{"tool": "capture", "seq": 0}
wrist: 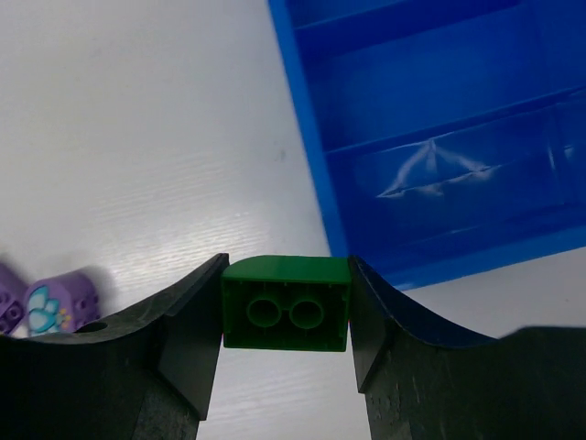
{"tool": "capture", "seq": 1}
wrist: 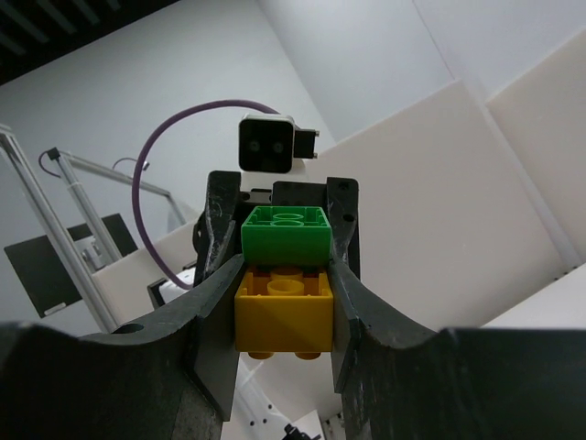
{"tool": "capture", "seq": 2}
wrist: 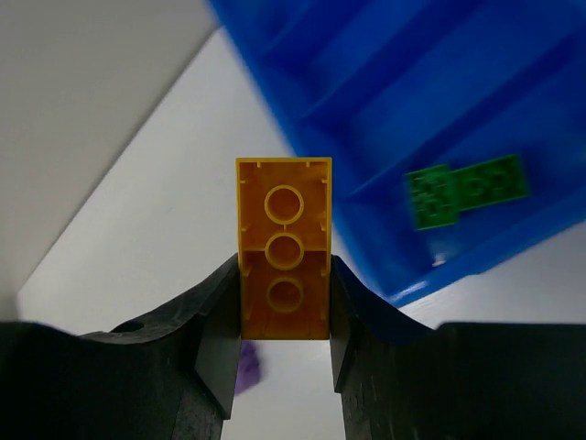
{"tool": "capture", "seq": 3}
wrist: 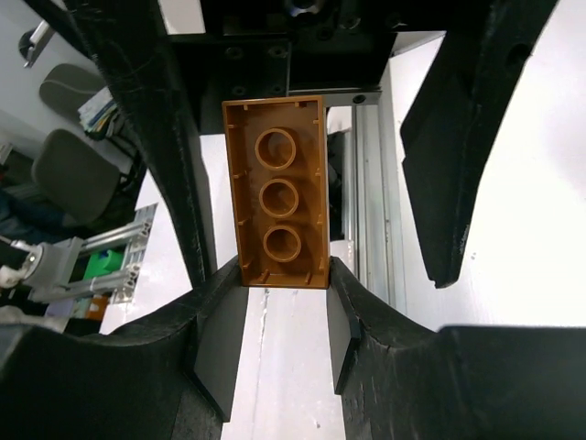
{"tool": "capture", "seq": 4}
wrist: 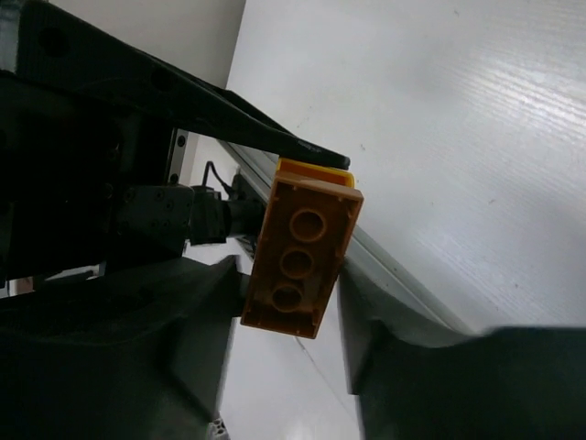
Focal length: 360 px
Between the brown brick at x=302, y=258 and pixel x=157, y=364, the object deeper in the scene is the brown brick at x=302, y=258.
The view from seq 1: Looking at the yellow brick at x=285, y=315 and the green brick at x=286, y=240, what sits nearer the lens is the yellow brick.
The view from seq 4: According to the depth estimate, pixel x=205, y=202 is fifty-one centimetres from the camera.
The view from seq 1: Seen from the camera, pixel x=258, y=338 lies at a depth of eleven centimetres.
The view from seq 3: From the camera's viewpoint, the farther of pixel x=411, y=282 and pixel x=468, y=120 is pixel x=411, y=282.
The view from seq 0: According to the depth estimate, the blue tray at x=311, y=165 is twenty-one centimetres from the camera.
